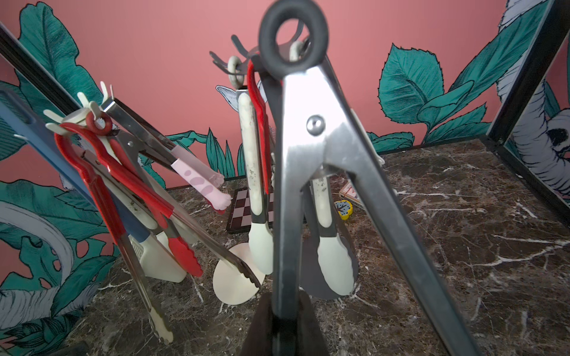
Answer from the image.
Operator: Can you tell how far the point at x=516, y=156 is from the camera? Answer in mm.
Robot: 548 mm
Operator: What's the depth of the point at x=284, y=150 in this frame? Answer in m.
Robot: 0.060 m
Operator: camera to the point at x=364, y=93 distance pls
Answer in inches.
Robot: 21.7 in
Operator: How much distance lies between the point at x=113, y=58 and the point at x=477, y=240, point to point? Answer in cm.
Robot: 94.4 cm
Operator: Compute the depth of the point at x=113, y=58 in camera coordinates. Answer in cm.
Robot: 52.9 cm
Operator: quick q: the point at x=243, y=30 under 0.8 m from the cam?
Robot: yep
